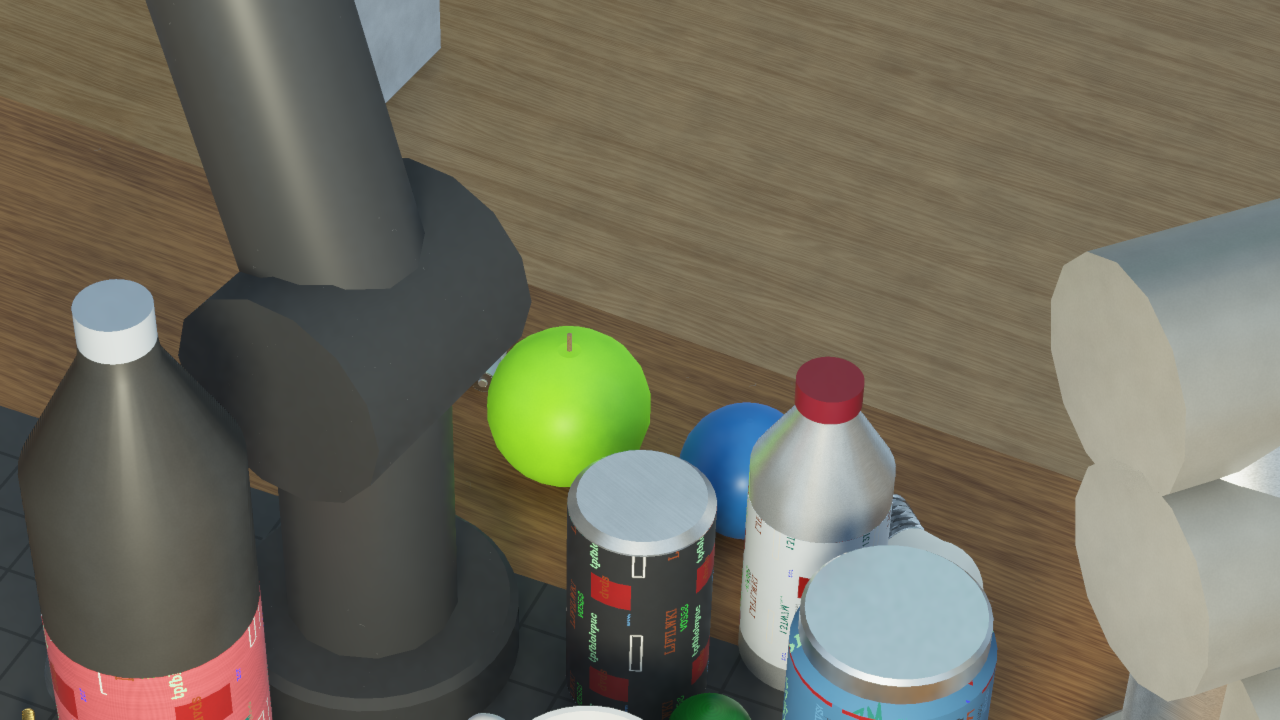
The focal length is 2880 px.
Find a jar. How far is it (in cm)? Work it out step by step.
Pixel: (890, 640)
Opposite edges: (790, 632), (993, 632)
Size in pixels = 993 - 790 = 203 px
Real size: about 8.6 cm
Depth = focal length * real size / size in pixels = 2880 * 8.6 / 203 = 122.0 cm
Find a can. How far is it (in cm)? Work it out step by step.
Pixel: (639, 583)
Opposite edges: (566, 583), (712, 585)
Size in pixels = sqrt((712 - 566)^2 + (585 - 583)^2) = 146 px
Real size: about 6.5 cm
Depth = focal length * real size / size in pixels = 2880 * 6.5 / 146 = 128.2 cm
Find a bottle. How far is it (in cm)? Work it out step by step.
Pixel: (142, 530)
Opposite edges: (25, 515), (250, 493)
Size in pixels = sqrt((250 - 25)^2 + (515 - 493)^2) = 226 px
Real size: about 8.6 cm
Depth = focal length * real size / size in pixels = 2880 * 8.6 / 226 = 109.6 cm
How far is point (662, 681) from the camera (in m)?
1.30
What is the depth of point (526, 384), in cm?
140.2
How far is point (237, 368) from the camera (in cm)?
119.5
